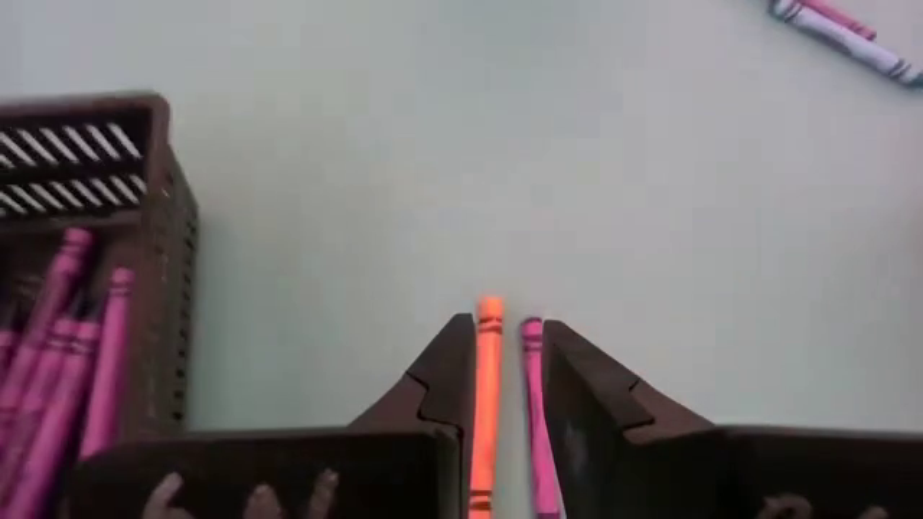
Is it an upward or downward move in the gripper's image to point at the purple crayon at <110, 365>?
Down.

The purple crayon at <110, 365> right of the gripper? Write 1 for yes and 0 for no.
0

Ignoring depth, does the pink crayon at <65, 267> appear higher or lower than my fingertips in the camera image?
Higher.

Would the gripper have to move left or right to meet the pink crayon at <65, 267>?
Left.

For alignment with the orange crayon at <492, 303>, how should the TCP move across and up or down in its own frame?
Left: 2 mm, down: 22 mm.

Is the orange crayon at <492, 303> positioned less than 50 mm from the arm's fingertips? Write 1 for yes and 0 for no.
0

